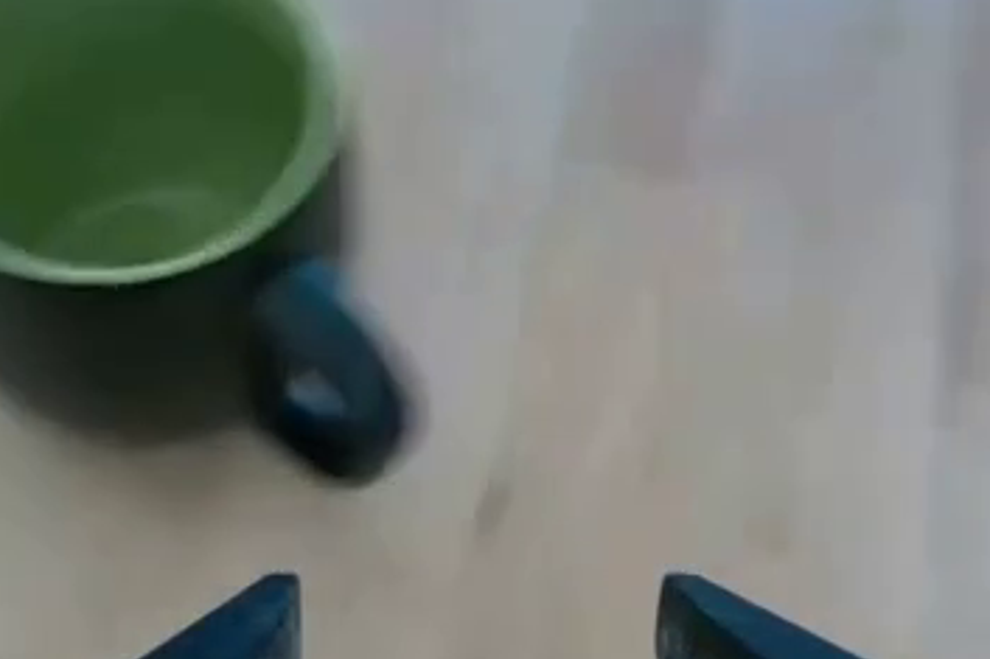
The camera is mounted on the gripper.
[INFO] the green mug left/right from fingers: left: 3 inches
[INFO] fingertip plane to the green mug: 5 inches
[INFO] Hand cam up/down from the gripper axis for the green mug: up
